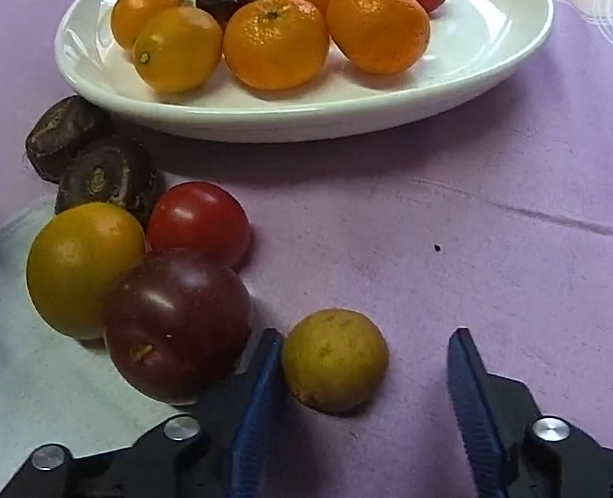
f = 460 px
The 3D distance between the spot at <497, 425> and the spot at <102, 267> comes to ten centimetres.
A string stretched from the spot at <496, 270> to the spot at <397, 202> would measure four centimetres.
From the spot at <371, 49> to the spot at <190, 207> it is nine centimetres.
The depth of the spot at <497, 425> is eight centimetres.
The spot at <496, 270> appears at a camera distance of fourteen centimetres.
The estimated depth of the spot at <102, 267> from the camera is twelve centimetres.
